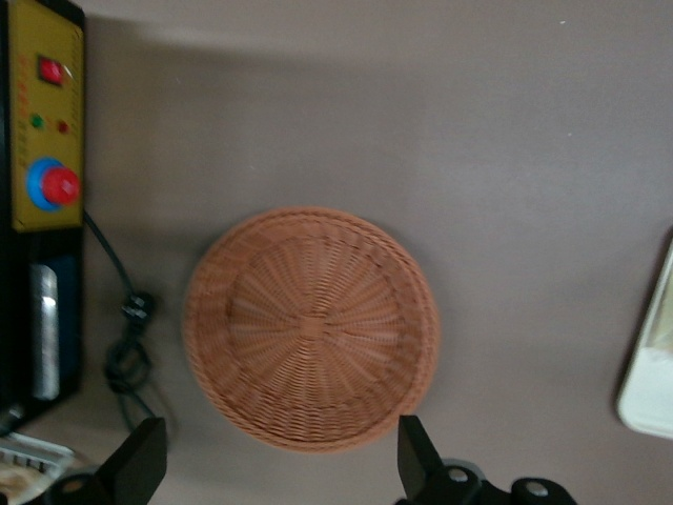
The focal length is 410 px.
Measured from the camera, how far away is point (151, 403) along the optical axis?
55.3cm

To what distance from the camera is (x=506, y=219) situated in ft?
1.58

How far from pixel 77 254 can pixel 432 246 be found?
0.45 m

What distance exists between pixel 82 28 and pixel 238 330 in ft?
1.32

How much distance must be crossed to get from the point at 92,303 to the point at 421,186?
17.85 inches

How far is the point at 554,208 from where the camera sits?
0.47m

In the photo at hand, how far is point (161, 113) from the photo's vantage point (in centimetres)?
49.9

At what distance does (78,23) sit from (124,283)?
310mm

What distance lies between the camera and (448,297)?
50.0 cm

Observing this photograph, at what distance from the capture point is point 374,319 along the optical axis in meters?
0.50

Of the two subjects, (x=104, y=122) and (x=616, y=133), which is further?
(x=104, y=122)

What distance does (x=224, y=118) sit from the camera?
0.49 metres

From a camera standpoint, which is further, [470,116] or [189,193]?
[189,193]

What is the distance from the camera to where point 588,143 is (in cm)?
46.2

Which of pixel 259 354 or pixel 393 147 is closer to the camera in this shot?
pixel 393 147

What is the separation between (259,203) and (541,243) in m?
0.34

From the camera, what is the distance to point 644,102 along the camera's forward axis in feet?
1.48

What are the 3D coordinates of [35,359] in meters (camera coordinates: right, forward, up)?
(-0.347, 0.462, -0.116)

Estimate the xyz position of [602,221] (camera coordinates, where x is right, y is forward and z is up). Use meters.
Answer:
(0.306, 0.473, 0.042)

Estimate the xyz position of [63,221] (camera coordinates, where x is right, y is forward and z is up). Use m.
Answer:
(-0.327, 0.480, 0.043)

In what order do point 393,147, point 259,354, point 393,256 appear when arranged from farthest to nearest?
point 259,354 > point 393,147 > point 393,256

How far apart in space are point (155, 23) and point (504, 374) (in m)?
0.60

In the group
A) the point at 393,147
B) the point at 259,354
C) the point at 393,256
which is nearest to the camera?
the point at 393,256
